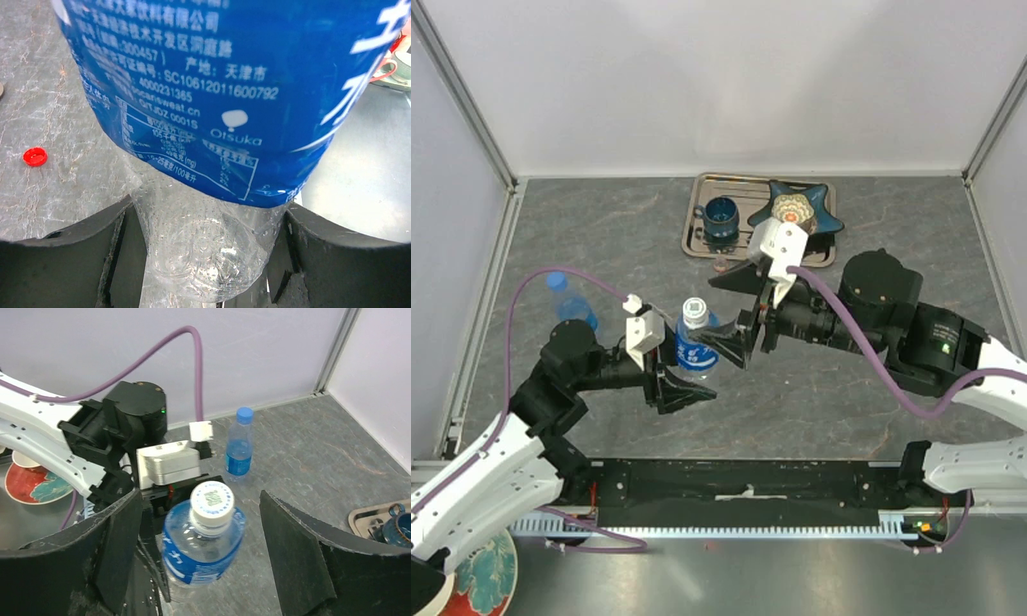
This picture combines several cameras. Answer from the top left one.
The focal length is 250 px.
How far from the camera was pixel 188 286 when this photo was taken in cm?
11.8

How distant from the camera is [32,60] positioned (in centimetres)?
51.0

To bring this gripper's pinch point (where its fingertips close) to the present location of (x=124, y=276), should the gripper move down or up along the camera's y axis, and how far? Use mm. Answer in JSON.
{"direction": "down", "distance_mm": 28}

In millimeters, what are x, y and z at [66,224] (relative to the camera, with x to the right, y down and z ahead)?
(-194, 95, 340)

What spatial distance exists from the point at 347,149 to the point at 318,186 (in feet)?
0.463

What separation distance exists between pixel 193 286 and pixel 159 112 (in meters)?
0.095

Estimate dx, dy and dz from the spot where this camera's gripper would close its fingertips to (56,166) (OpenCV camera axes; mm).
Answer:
(-234, -1, 237)

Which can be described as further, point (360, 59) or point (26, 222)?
point (26, 222)

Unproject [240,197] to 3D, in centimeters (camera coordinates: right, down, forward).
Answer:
(0.8, 1.1, 6.4)

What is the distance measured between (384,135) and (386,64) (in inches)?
8.87

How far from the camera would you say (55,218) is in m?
0.341

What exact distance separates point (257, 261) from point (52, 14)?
76.7cm

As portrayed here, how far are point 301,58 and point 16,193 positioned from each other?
1.398ft

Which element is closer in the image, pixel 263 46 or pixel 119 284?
pixel 263 46

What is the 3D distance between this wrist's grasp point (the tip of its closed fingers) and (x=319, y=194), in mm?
375

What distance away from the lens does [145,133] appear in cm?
6.0

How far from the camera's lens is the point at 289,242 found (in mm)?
91

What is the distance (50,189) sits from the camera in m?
0.363

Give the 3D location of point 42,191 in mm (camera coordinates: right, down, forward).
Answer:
(-240, 54, 359)

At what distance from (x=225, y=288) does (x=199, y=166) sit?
0.080m

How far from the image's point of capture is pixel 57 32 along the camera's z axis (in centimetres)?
58.1

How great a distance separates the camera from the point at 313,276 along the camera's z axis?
0.233ft

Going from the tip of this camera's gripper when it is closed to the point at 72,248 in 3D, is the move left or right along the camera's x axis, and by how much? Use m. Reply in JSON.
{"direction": "left", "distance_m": 0.031}

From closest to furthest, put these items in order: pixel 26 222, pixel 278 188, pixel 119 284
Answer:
pixel 278 188 → pixel 119 284 → pixel 26 222

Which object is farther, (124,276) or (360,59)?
(124,276)

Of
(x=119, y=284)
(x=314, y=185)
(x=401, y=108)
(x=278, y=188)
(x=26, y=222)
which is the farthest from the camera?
(x=401, y=108)

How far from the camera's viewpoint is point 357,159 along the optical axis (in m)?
0.534
